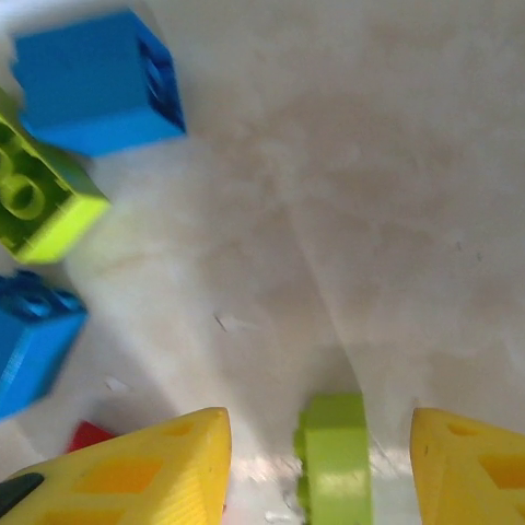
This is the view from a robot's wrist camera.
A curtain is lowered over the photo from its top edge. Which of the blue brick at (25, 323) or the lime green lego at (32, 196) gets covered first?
The lime green lego.

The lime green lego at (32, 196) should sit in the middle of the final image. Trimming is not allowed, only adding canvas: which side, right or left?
Left.

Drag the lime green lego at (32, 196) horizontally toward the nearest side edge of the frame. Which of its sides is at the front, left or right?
Left.

